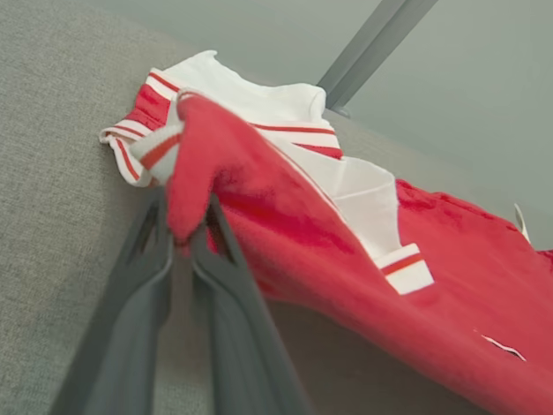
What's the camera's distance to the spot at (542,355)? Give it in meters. ~0.327 m
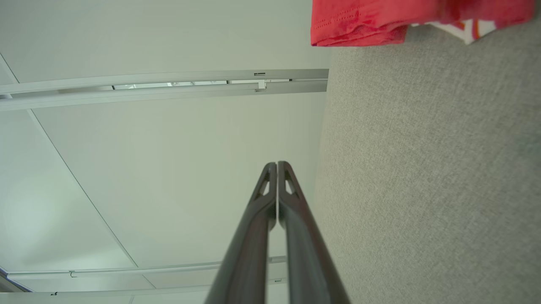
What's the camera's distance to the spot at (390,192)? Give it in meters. ~0.198 m
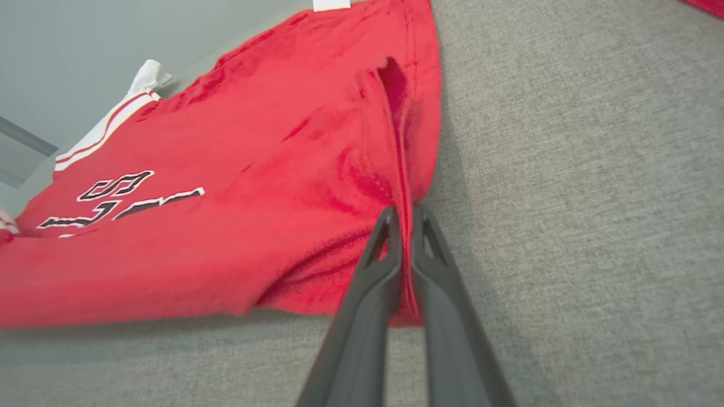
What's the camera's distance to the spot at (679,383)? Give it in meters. ~0.083 m
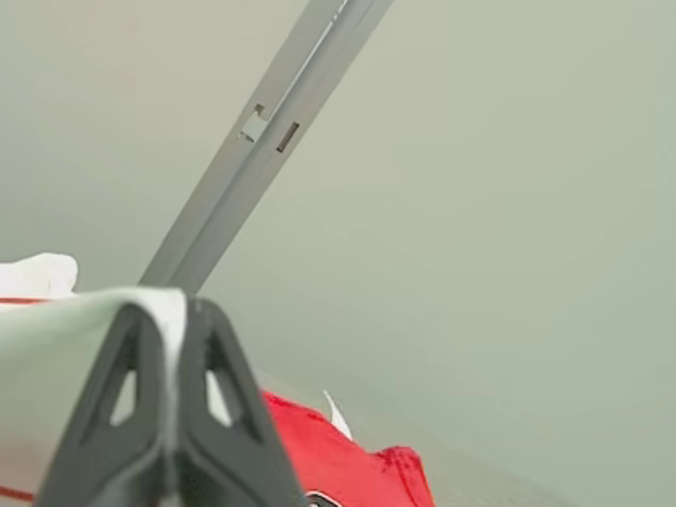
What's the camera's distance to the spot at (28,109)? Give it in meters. ~0.729 m
